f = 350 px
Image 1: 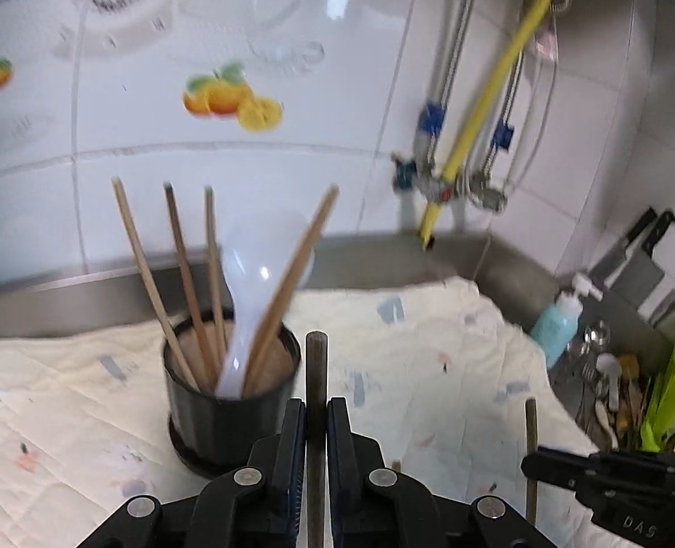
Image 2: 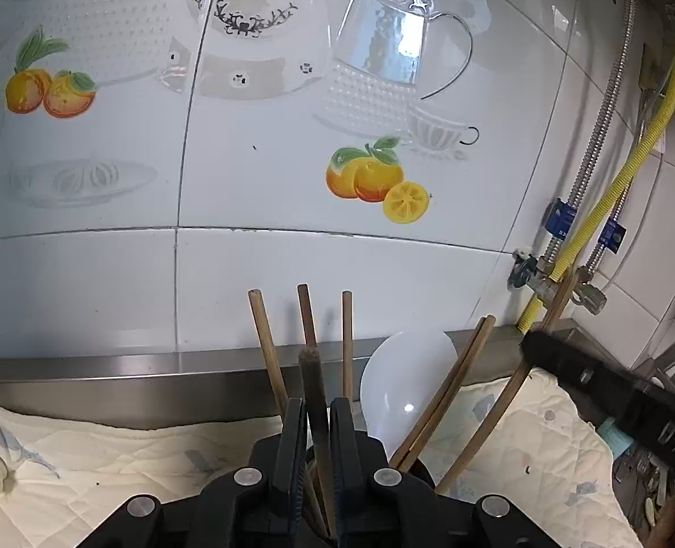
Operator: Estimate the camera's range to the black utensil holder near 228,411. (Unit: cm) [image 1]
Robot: 20.6 cm
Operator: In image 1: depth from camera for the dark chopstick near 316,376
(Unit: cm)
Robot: 12.6 cm
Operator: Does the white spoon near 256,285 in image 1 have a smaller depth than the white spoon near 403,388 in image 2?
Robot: no
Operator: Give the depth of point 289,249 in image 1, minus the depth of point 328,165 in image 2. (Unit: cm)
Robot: 4.5 cm
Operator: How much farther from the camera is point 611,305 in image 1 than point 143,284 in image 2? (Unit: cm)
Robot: 37.1 cm
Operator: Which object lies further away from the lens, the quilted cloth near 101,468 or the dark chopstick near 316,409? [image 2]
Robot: the quilted cloth
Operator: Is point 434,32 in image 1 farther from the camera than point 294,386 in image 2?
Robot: yes
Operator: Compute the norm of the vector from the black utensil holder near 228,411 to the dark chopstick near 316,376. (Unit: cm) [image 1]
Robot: 11.3 cm
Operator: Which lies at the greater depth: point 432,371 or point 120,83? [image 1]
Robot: point 432,371
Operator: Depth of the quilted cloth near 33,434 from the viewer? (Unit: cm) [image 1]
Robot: 21.1 cm
